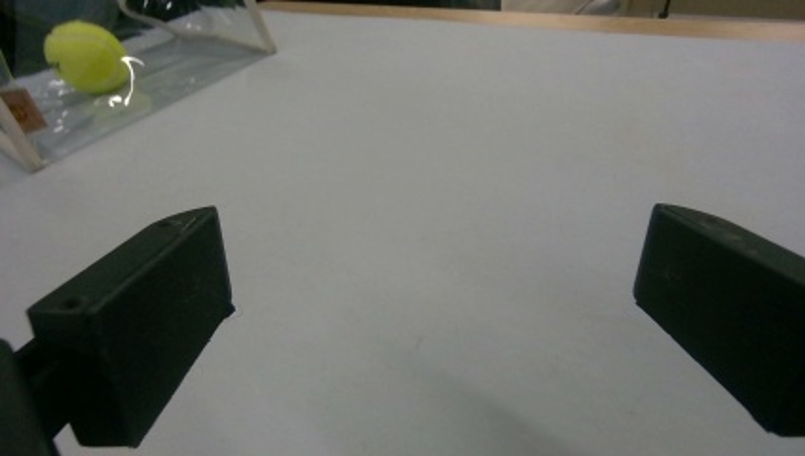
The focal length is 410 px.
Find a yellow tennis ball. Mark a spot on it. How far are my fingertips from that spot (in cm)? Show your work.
Where the fingertips would meet: at (434, 251), depth ≈ 11.2 cm
Yellow tennis ball: at (90, 54), depth ≈ 39.8 cm
Forward = object depth - fingertip depth = 39.8 - 11.2 = 28.6 cm
Right of the fingertips ≈ -31.1 cm
Down from the fingertips ≈ -17.5 cm
Straight-line distance = sqrt(forward^2 + right^2 + down^2) = sqrt(28.6^2 + (-31.1)^2 + (-17.5)^2) = 45.7 cm
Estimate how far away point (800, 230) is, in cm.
17.4
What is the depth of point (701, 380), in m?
0.136
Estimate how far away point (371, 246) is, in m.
0.208
